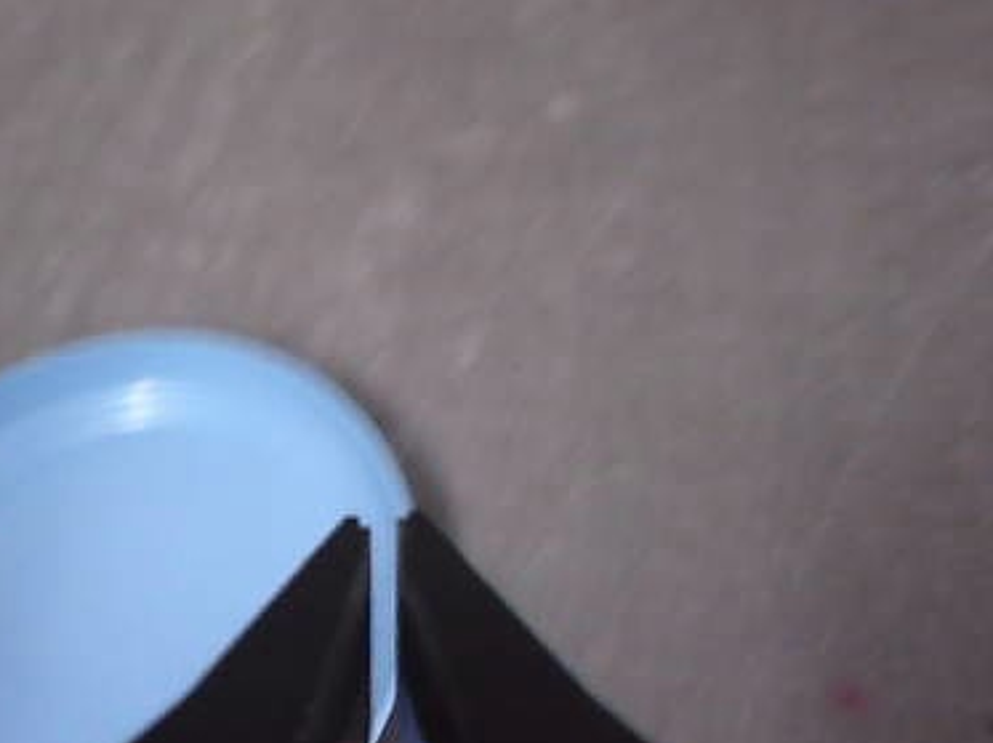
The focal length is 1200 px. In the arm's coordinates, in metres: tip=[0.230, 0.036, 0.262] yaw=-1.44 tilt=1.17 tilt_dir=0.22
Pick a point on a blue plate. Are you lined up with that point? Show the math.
Blue plate: at (78, 592)
Where the gripper would land if lowered vertically: below the picture
Error right in the picture ≈ -0.144 m
Error up in the picture ≈ 0.136 m
Picture right, in the arm's axes = (cos(yaw), sin(yaw)) = (cos(-1.44), sin(-1.44)) = (0.130, -0.991)
Picture up, in the arm's axes = (-sin(yaw), cos(yaw)) = (0.991, 0.130)
Move = error right × picture right + error up × picture up = -0.144 × (0.130, -0.991) + 0.136 × (0.991, 0.130) = (0.116, 0.160) m
Target = tip + move = (0.230, 0.036) + (0.116, 0.160) = (0.346, 0.196) m
Length of the move = √(0.116² + 0.160²) = 0.198 m
Lined up (within 0.02 m)? 0.198 ≥ 0.02, so no
